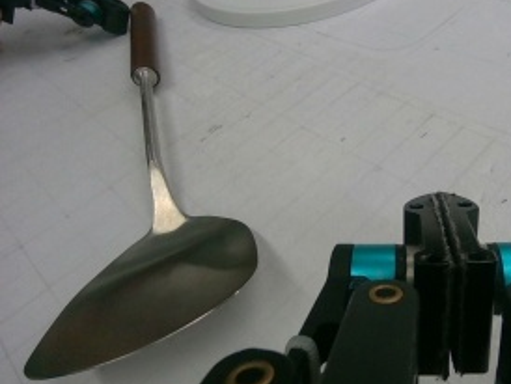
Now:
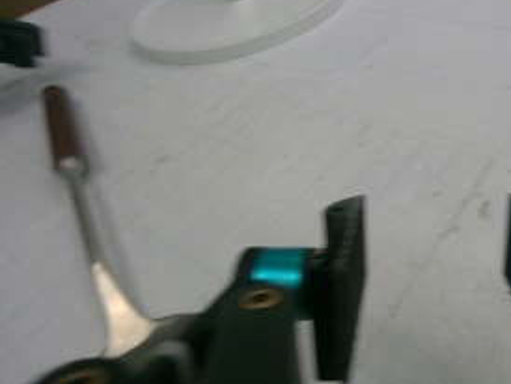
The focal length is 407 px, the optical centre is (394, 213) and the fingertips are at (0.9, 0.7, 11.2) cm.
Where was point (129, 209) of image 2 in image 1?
[179, 178]
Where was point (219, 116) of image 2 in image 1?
[274, 87]
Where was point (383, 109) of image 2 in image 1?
[449, 98]
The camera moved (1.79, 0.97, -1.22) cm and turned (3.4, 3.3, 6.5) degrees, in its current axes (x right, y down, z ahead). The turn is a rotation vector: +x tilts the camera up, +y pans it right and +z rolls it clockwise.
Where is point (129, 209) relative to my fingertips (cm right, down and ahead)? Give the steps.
In image 1: (179, 178)
Lens distortion: small
With the camera's turn undone = (179, 178) rotated by (-3.4, -3.3, -6.5) degrees = (147, 228)
Shift in y = 228 − 209 = 19 px
Pixels from centre = 228 − 213 = 15 px
Depth = (focal length × move down − pixels from centre × move ahead) / shift = (407 × 0.97 − 15 × (-1.22)) / 19 = (394.79 − (-18.3)) / 19 = 413.09 / 19 = 21.7 cm
Right of the camera ≈ -14.3 cm
Down from the camera ≈ -0.2 cm
Offset = (right, down, depth) − fingertips = (-14.3, -0.2, 21.7) − (0.9, 0.7, 11.2) = (-15.2, -0.9, 10.5) cm
Between the fingers? no
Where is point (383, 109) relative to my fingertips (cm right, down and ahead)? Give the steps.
In image 1: (449, 98)
Lens distortion: small
With the camera's turn undone = (449, 98) rotated by (-3.4, -3.3, -6.5) degrees = (413, 120)
Shift in x = 413 − 383 = 30 px
Pixels from centre = 413 − 394 = 19 px
Depth = (focal length × move right − pixels from centre × move ahead) / shift = (407 × 1.79 − 19 × (-1.22)) / 30 = (728.53 − (-23.18)) / 30 = 751.71 / 30 = 25.1 cm
Right of the camera = (x − centre x) × depth / focal length = (383 − 394) × 25.1 / 407 = -0.7 cm
Down from the camera = (y − centre y) × depth / focal length = (109 − 213) × 25.1 / 407 = -6.4 cm
Offset = (right, down, depth) − fingertips = (-0.7, -6.4, 25.1) − (0.9, 0.7, 11.2) = (-1.6, -7.1, 13.9) cm
Between the fingers? no
